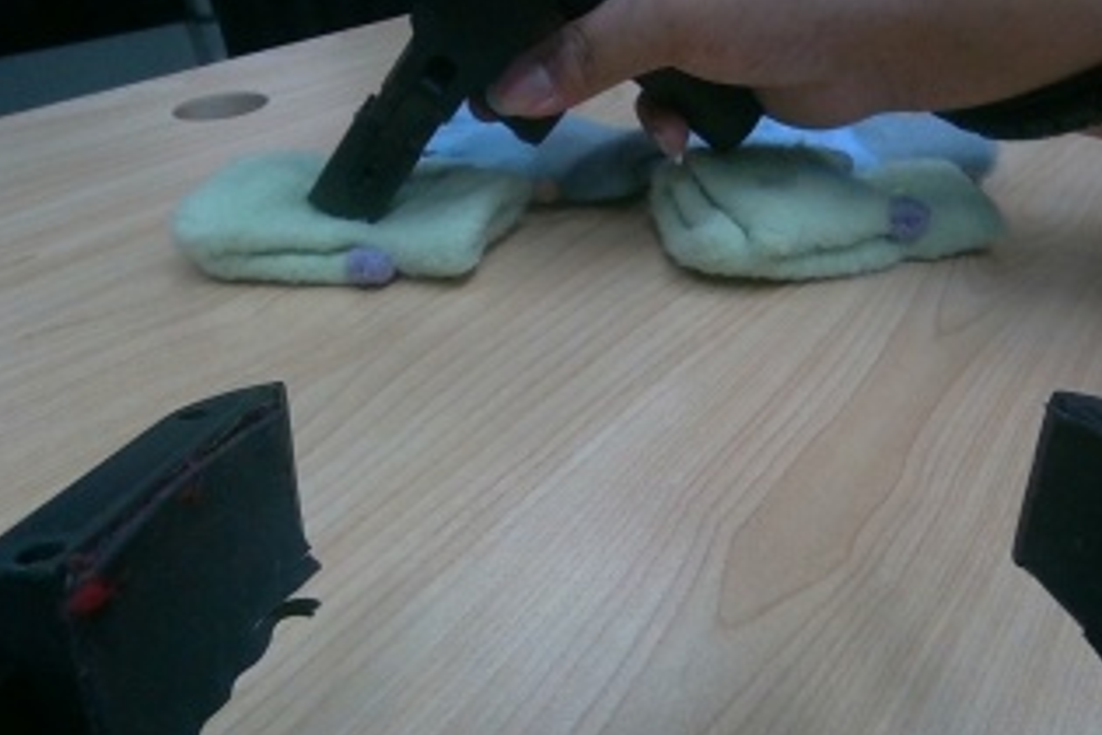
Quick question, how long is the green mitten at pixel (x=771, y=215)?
12.1cm
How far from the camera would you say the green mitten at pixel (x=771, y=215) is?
24.3cm
